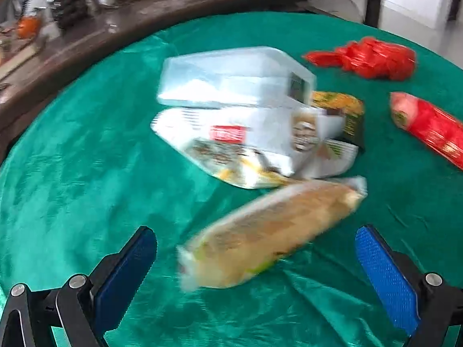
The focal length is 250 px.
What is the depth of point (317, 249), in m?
0.123
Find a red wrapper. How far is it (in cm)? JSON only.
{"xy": [417, 116], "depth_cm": 15.8}
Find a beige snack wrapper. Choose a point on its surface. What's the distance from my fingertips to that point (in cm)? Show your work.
Where the fingertips would meet: at (256, 226), depth ≈ 13.1 cm
Beige snack wrapper: at (240, 245), depth ≈ 10.0 cm
Forward = object depth - fingertip depth = 10.0 - 13.1 = -3.1 cm
Right of the fingertips ≈ -0.7 cm
Down from the fingertips ≈ 0.0 cm
Straight-line distance = √(forward² + right² + down²) = √((-3.1)² + (-0.7)² + 0.0²) = 3.2 cm
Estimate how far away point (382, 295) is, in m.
0.076
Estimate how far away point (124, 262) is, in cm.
7.8
